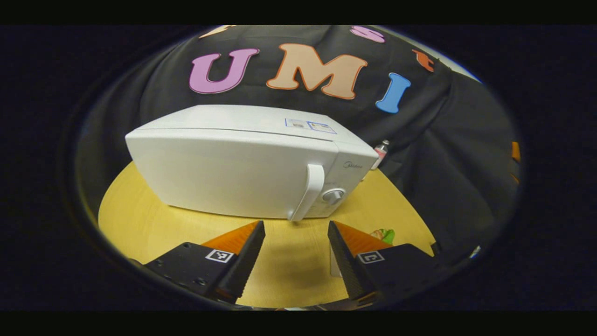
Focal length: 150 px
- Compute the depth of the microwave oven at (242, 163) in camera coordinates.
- about 17.7 cm
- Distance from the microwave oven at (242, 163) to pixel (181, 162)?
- about 9.7 cm
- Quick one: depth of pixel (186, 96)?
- about 43.0 cm
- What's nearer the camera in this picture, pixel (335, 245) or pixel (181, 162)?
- pixel (335, 245)
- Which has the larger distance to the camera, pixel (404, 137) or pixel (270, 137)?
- pixel (404, 137)
